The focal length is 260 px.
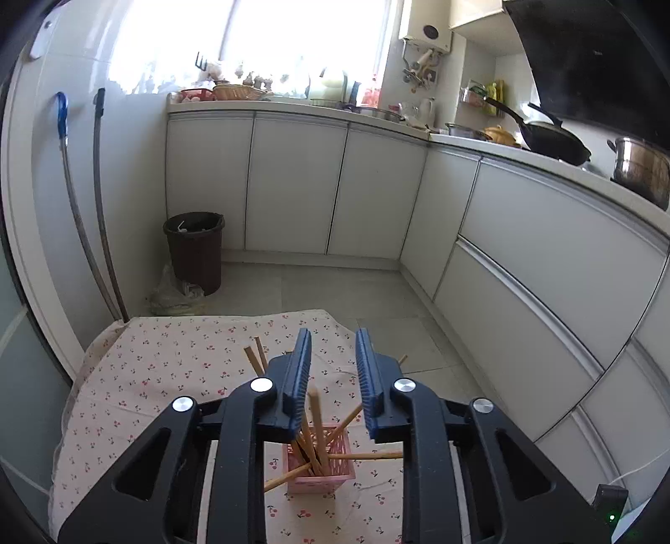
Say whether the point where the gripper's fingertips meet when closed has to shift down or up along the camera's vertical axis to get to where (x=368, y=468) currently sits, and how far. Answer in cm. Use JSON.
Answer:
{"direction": "down", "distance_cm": 25.9}

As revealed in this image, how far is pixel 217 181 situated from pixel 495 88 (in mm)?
1626

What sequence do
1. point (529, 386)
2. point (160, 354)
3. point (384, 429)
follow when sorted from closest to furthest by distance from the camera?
point (384, 429) → point (160, 354) → point (529, 386)

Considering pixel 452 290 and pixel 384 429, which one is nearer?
pixel 384 429

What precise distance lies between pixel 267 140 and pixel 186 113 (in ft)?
1.307

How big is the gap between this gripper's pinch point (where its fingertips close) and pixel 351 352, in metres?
0.410

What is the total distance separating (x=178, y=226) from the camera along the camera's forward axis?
2.985 feet

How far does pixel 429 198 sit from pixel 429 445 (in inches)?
47.27

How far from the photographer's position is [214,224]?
1.018 m

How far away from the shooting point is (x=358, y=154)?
1.062 m

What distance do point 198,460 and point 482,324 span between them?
90.7cm

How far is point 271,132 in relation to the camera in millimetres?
944

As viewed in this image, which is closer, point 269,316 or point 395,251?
point 269,316

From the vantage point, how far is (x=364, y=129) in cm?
100.5

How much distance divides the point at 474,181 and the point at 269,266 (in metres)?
1.013

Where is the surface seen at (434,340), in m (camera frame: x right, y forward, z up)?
(0.414, 0.991, -0.275)

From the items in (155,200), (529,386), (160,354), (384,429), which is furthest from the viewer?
(155,200)

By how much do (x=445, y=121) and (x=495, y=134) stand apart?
415mm

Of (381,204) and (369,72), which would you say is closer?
(381,204)

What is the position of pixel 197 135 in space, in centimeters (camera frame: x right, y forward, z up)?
(-58.4, 87.3, 58.9)

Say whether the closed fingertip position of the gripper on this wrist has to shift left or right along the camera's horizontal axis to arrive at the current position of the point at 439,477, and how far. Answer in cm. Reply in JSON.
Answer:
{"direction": "right", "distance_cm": 2.5}

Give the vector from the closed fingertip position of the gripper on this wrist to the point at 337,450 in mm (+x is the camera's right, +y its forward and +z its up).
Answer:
(4, 135, -184)

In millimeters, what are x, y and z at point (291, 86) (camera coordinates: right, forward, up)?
(-276, 1301, 1180)

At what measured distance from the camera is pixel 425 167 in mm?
1128

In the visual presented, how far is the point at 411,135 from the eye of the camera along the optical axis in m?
1.039

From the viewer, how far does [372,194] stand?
1177mm

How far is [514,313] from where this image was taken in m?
0.635
